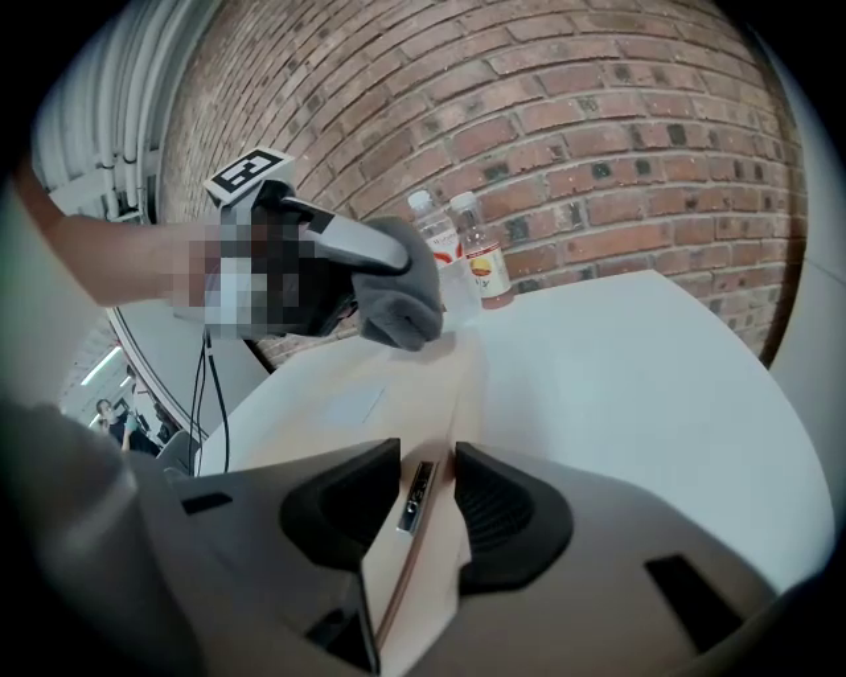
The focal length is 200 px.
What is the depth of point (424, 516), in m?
0.086
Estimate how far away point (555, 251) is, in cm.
30.9
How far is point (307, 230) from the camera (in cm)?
11.2
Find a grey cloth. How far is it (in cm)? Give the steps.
Pixel: (401, 314)
Endpoints: (354, 289), (438, 279)
Apparent size = √((438 - 354)² + (289 - 279)²) = 85 px
Real size ≈ 6.7 cm
Depth = focal length × real size / apparent size = 200 × 6.7 / 85 = 15.8 cm
